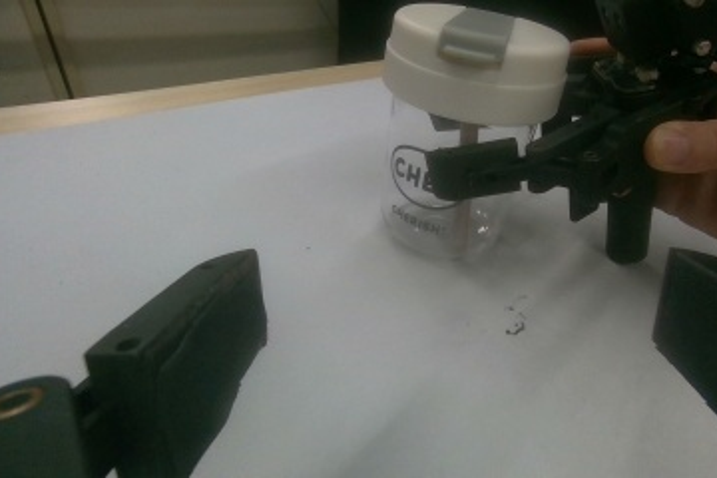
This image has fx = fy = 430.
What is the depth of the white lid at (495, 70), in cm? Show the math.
Real span ~ 7.4 cm
Opposite edges: (388, 48), (561, 84)
Apparent span = sqrt((561 - 388)**2 + (84 - 48)**2) = 177 px
Distance = focal length * real span / apparent span = 430 * 7.4 / 177 = 18.0 cm
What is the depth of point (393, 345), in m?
0.19
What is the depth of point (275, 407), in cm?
16.1
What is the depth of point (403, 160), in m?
0.20
